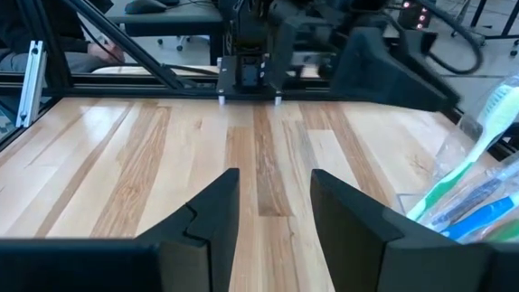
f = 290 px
Question: What three-part shift, in the hand's frame, reaches the toothbrush seen at x=504, y=105? A rough figure will do.
Answer: 6 in right, 0 in up and 3 in forward

